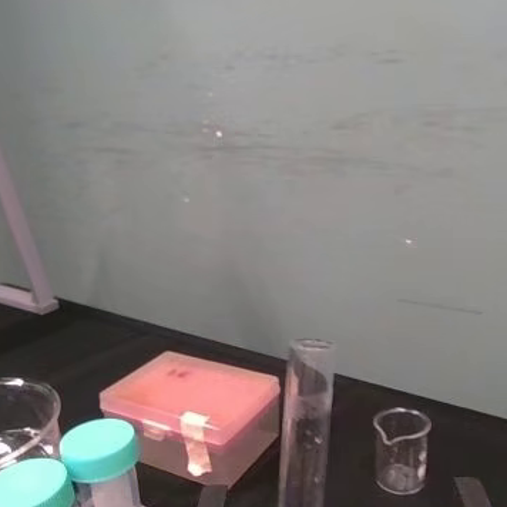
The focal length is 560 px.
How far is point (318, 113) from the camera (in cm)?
78.2
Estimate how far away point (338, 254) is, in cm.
84.7
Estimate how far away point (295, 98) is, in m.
0.79
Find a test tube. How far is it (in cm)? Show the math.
Pixel: (308, 382)
Edges: (279, 480), (324, 484)
Size in pixels = sqrt((324 - 279)^2 + (484 - 480)^2) = 45 px
Physical size: about 1.8 cm
Distance = focal length * physical size / size in pixels = 560 * 1.8 / 45 = 22.4 cm
